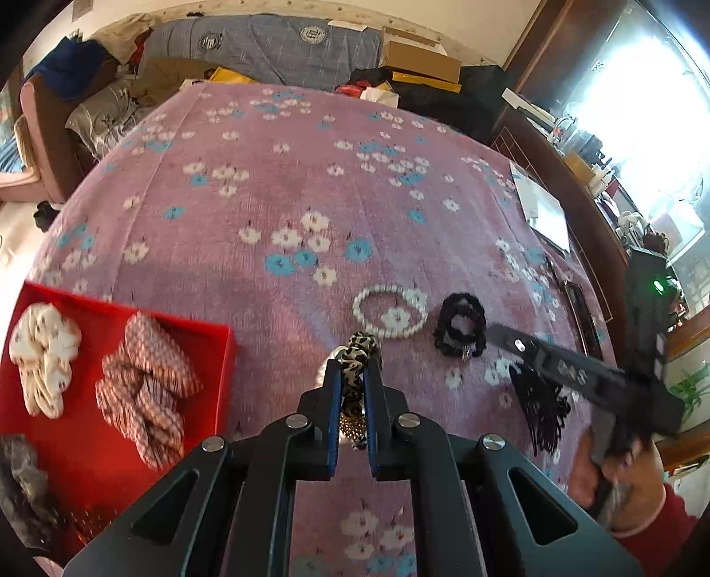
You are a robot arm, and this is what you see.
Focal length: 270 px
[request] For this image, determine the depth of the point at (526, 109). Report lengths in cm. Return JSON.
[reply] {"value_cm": 74.8}
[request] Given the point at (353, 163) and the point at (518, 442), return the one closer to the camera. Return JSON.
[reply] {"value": "point at (518, 442)"}
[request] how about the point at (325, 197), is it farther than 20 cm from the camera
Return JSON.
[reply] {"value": true}
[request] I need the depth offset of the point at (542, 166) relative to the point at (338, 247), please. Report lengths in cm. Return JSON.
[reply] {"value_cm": 41.9}
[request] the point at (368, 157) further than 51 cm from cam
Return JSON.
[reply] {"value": false}
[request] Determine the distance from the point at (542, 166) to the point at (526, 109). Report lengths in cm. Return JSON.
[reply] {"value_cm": 33.7}
